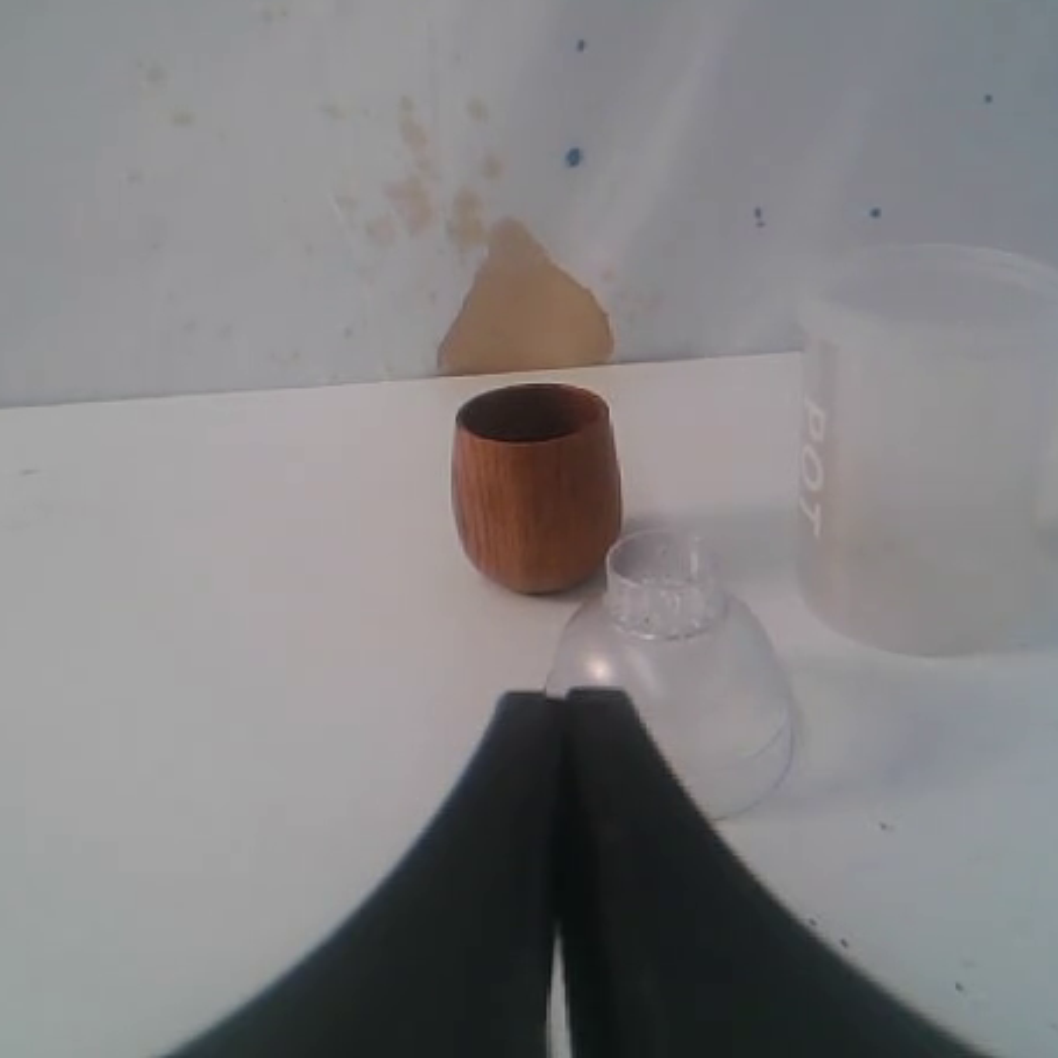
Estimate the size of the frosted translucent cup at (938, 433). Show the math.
Actual span ~ 16.4 cm
Edges: (935, 654), (941, 245)
Span in pixels = sqrt((941 - 935)**2 + (654 - 245)**2) = 409 px
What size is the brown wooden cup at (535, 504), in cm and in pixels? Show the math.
Actual span ~ 9.5 cm
Edges: (535, 384), (535, 591)
Span in pixels = 591 - 384 = 207 px
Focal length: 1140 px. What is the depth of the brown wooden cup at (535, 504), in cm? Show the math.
Depth = focal length * actual span / span in pixels = 1140 * 9.5 / 207 = 52.3 cm
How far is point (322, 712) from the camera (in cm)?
44.1
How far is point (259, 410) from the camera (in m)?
0.723
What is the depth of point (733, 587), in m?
0.506
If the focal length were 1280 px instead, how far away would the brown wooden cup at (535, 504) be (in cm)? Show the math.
Depth = focal length * actual span / span in pixels = 1280 * 9.5 / 207 = 58.7 cm
